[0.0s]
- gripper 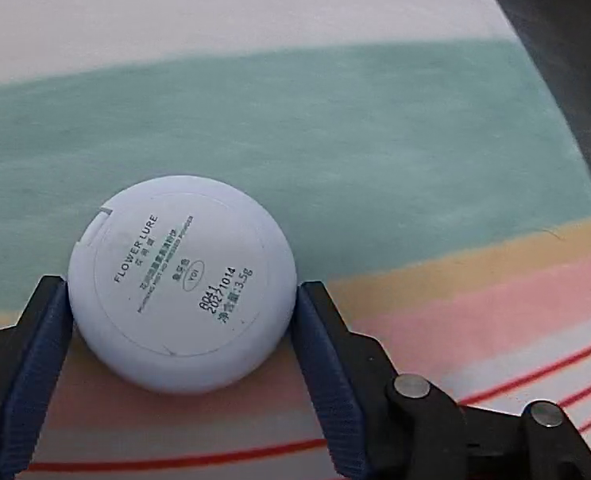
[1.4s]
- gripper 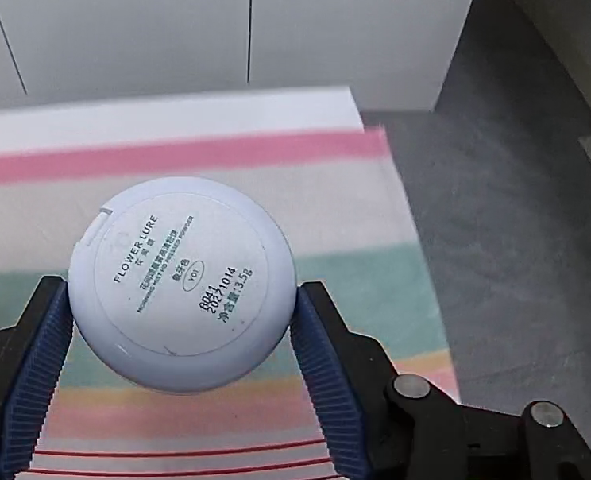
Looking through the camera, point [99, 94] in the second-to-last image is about 0.147 metres away.
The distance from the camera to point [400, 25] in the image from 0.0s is 0.179 metres.
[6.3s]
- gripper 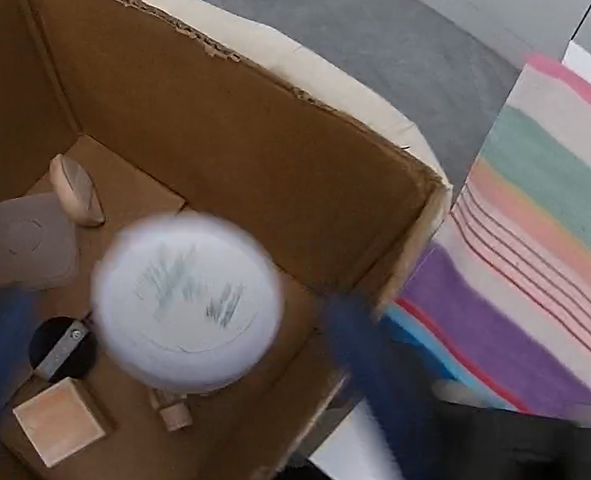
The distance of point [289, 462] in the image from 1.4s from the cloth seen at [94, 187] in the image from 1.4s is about 0.242 metres.
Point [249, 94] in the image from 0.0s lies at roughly 0.155 metres from the camera.
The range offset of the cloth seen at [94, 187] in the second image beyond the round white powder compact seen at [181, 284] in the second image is 0.240 metres.
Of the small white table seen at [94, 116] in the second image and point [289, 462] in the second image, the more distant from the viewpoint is the small white table seen at [94, 116] in the second image.
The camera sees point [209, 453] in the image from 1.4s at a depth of 0.266 metres.
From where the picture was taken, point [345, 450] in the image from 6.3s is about 0.323 metres away.
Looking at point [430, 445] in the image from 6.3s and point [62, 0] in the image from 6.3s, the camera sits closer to point [430, 445] in the image from 6.3s.
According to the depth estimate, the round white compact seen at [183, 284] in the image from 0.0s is 0.109 metres from the camera.
